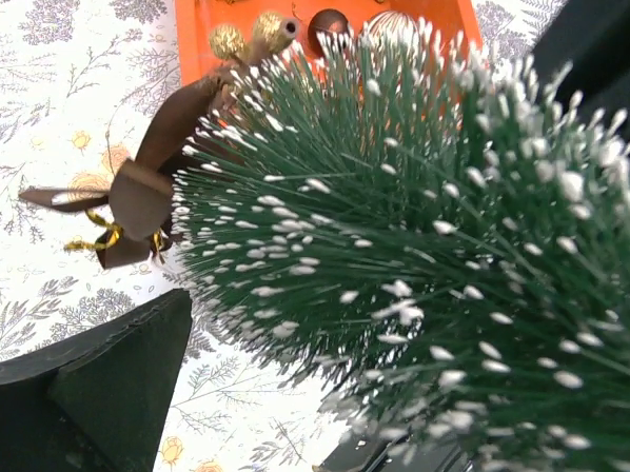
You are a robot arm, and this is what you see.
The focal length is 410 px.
Say the depth of the surface at <56, 55>. [mm] Tell me briefly. Approximately 424 millimeters.
How far is the surface at <192, 405> from where the picture was taken? [mm] Tell me briefly. Estimated at 356 millimeters.
The surface at <310, 467> and the surface at <56, 55>: distance? [mm] Tell me briefly. Estimated: 479 millimeters.
Where along the depth axis is the surface at <310, 467>, counting from the camera? [mm] Tell me briefly. That's 361 millimeters.
Along the viewing direction, how far away is the surface at <591, 59>? [mm] Tell me briefly. It's roughly 140 millimeters from the lens.
